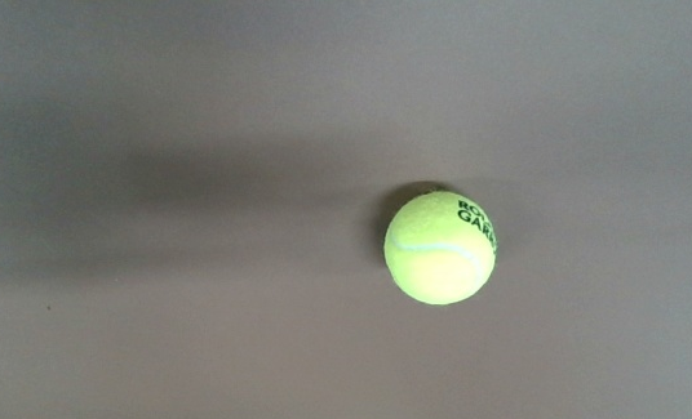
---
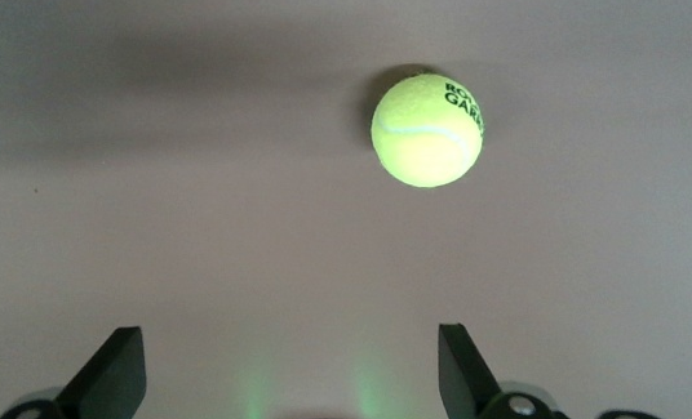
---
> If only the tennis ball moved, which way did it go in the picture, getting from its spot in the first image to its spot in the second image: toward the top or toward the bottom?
Toward the top.
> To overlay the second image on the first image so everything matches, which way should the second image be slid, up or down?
Down.
